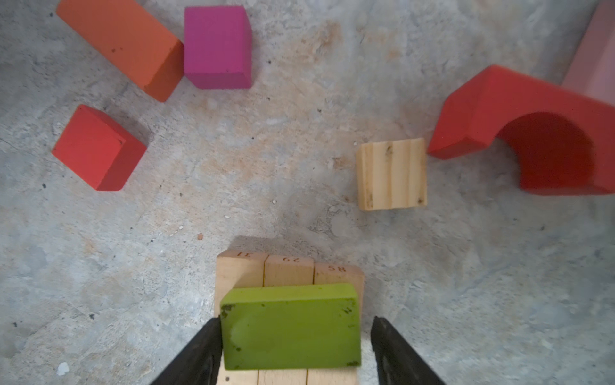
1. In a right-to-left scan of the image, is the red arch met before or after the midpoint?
Before.
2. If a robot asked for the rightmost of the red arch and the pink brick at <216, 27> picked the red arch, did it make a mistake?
No.
